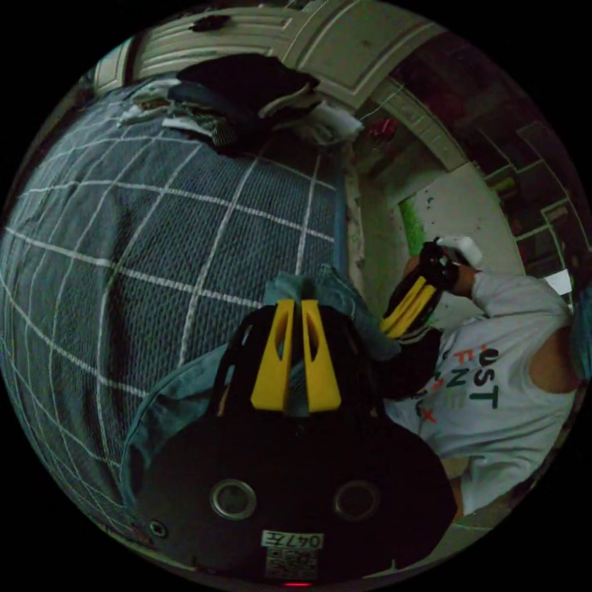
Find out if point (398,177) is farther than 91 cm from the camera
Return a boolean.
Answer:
true
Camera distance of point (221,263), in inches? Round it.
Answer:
About 11 in from the camera.
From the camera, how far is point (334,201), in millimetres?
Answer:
425 mm, roughly.
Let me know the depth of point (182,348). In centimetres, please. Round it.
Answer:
I'd say 23 cm.
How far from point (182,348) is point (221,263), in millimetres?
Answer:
About 154 mm.
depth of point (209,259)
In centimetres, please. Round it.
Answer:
The camera is 27 cm from point (209,259).
